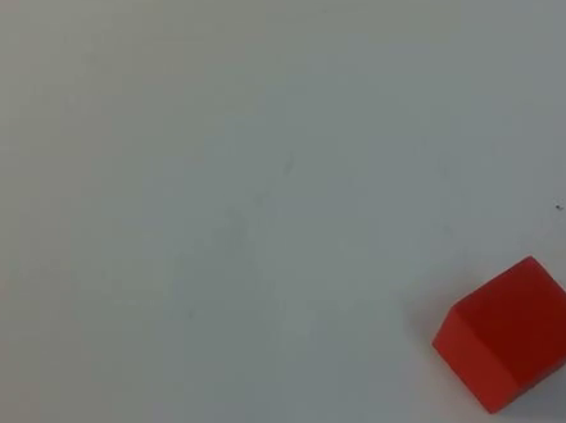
### how wide the red cube is?
A) 65 millimeters
B) 34 millimeters
A

### How far off is the red cube from whoever took this picture?
A) 167 millimeters
B) 776 millimeters
C) 78 millimeters
D) 360 millimeters
D

